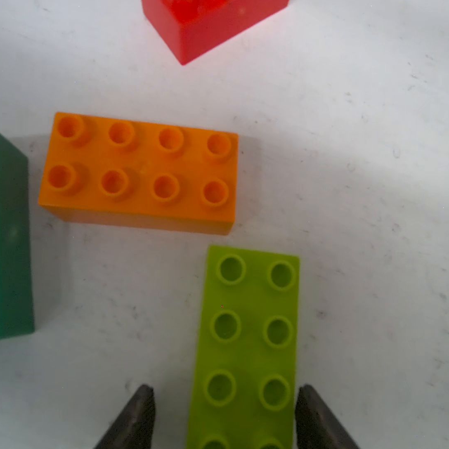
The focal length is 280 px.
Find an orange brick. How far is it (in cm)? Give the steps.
Pixel: (138, 171)
Edge pixels: (45, 164), (236, 186)
Apparent size = √((236 − 45)² + (186 − 164)²) = 192 px
Real size ≈ 5.9 cm
Depth = focal length × real size / apparent size = 280 × 5.9 / 192 = 8.6 cm
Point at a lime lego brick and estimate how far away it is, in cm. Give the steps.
Pixel: (249, 342)
Edge pixels: (196, 361), (295, 368)
Apparent size = √((295 − 196)² + (368 − 361)²) = 99 px
Real size ≈ 2.9 cm
Depth = focal length × real size / apparent size = 280 × 2.9 / 99 = 8.2 cm
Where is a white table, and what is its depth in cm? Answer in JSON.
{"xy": [430, 213], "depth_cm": 12.0}
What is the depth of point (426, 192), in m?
0.12
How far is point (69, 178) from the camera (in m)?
0.09
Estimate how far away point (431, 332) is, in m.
0.11
